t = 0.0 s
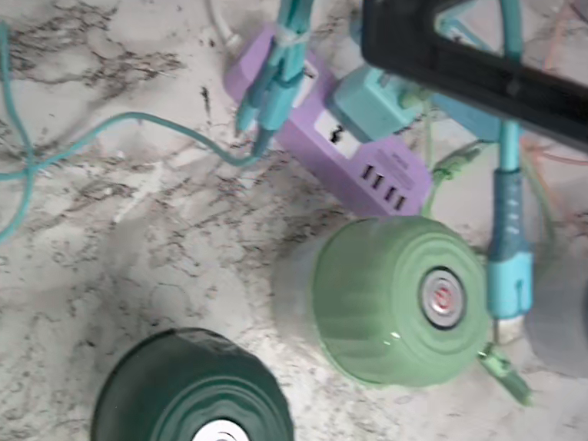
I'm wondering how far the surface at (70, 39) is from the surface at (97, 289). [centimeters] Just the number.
14.5
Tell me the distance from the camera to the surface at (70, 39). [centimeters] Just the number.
29.5
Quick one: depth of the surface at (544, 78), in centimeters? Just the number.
9.9
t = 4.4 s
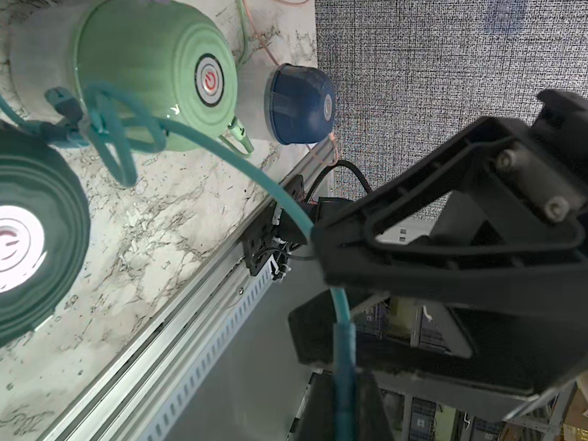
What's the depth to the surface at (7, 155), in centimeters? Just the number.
13.2
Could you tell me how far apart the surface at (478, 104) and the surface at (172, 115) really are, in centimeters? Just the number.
64.6
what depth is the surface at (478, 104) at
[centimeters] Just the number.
65.4
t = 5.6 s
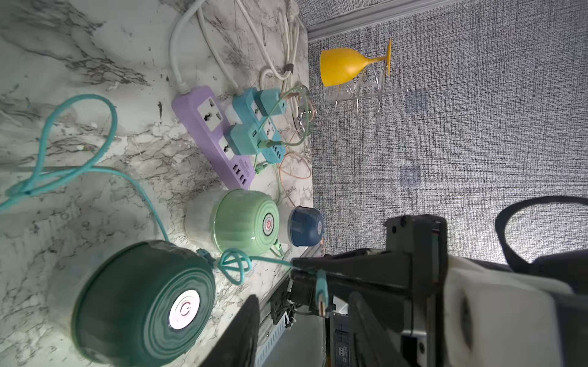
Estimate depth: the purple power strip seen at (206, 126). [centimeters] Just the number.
27.8
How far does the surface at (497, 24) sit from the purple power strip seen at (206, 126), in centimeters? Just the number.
78.1
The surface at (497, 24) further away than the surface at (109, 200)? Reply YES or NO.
YES
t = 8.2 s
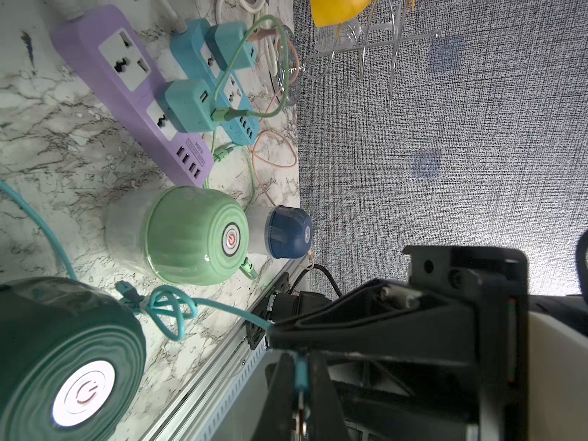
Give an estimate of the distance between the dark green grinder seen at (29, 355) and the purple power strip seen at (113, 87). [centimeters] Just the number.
18.7
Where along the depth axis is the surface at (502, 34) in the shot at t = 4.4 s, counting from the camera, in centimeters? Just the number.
58.0
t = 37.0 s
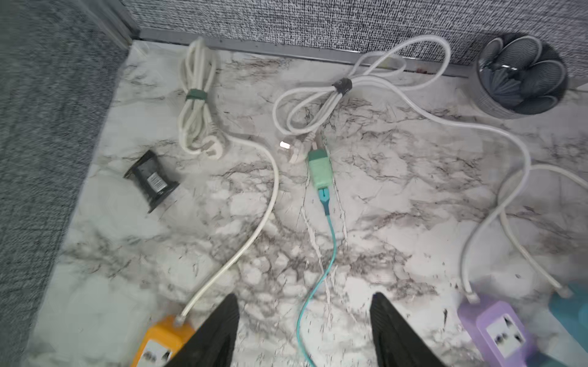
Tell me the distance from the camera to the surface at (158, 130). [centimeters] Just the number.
32.5
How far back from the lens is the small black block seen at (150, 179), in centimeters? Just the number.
28.9
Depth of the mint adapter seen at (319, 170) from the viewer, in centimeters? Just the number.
27.9
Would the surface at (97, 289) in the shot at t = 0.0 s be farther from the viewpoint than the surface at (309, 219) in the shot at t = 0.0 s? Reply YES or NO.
NO
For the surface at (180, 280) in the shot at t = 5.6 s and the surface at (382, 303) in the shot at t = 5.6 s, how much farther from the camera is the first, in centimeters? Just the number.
3.1
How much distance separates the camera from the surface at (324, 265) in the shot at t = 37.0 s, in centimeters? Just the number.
28.3
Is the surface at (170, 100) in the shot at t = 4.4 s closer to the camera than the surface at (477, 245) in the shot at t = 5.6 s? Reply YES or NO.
YES
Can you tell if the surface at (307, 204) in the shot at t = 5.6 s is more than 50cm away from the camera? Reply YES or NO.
YES
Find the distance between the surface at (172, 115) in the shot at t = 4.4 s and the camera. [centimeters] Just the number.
20.1
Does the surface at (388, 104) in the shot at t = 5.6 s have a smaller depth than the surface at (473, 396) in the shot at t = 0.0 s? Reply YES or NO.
NO
